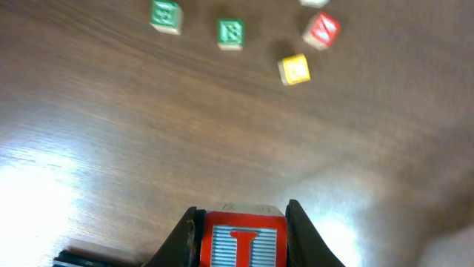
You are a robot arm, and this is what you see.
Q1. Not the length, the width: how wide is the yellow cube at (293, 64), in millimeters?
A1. 38 mm

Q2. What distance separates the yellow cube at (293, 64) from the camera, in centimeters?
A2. 31.6 cm

